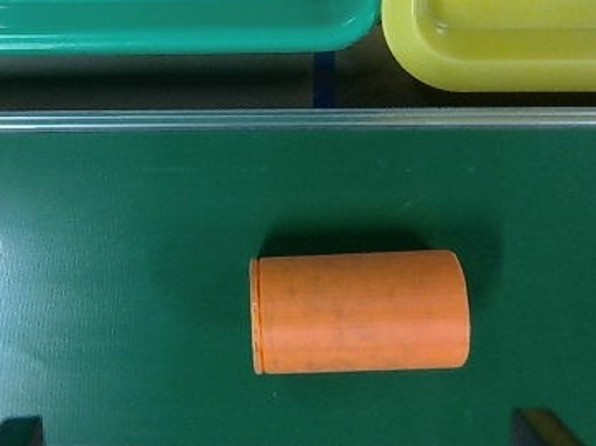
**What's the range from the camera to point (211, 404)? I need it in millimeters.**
345

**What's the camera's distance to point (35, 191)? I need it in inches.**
11.9

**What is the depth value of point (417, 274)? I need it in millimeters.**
299

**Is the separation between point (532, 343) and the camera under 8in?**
no

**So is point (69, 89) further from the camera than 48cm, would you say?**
no

